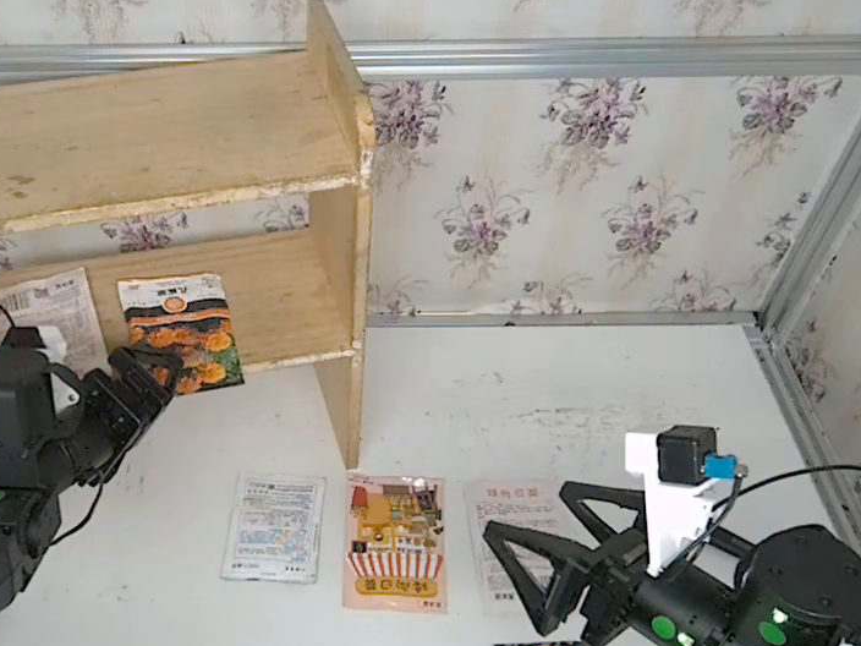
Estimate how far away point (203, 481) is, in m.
1.068
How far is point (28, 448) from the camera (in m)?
0.660
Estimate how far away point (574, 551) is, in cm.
55.0
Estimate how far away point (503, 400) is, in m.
1.152
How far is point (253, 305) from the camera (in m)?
0.959
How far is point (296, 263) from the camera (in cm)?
99.6
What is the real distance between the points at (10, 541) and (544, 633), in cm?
35.6
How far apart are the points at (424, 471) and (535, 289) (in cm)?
34.2
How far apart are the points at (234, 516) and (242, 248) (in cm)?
30.5
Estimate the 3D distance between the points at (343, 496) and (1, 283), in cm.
45.0
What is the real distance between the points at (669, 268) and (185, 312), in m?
0.692
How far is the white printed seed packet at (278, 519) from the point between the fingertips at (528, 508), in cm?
43.3
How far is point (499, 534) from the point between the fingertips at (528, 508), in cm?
5.3
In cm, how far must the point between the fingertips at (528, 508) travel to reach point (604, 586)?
10.2
